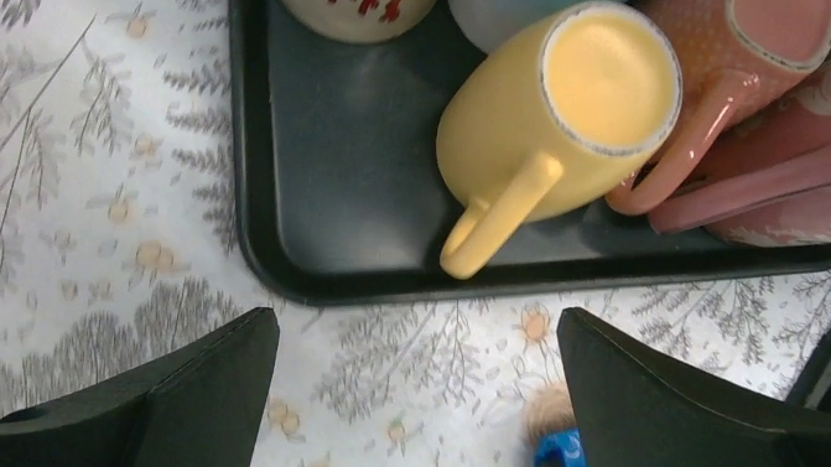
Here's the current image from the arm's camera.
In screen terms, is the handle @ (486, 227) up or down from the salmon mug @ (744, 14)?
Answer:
Down
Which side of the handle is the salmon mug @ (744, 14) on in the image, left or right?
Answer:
Right
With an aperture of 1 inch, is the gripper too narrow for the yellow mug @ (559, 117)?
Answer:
Yes
